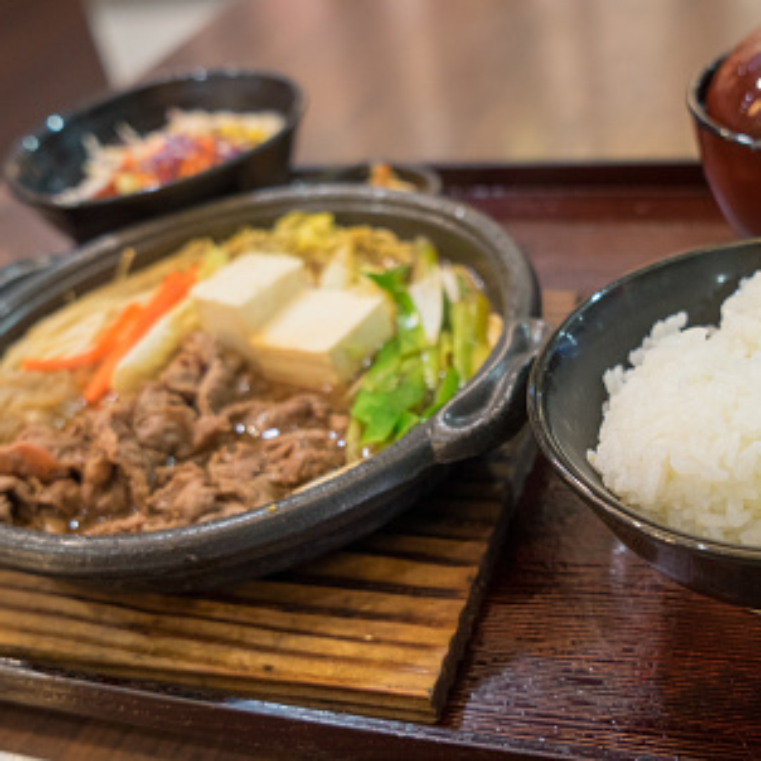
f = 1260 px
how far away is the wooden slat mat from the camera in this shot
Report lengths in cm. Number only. 28.8
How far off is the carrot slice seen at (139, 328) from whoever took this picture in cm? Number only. 37.1
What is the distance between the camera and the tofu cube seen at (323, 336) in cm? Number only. 34.5
